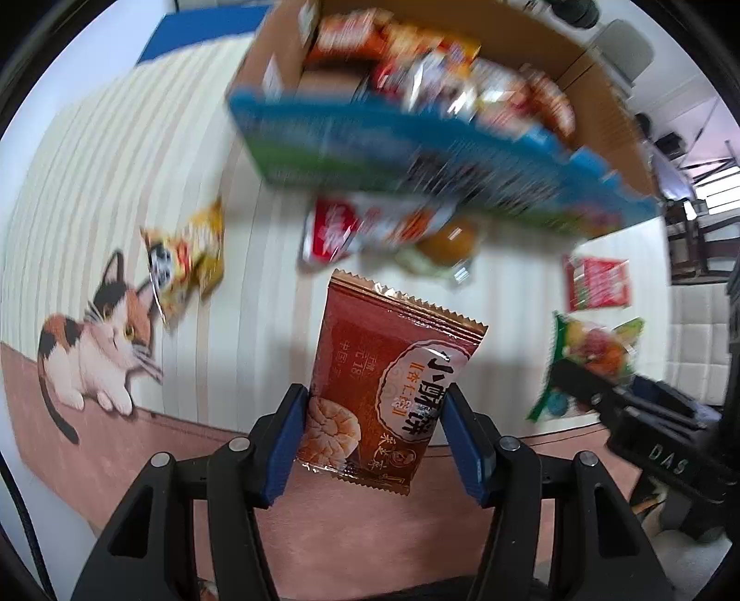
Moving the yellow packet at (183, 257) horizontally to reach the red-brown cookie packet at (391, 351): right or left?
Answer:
Right
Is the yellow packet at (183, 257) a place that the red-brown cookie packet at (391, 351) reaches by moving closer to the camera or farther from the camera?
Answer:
Farther
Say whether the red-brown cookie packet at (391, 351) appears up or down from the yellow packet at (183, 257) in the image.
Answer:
Down
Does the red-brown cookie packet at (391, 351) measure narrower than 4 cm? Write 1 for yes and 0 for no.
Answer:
0
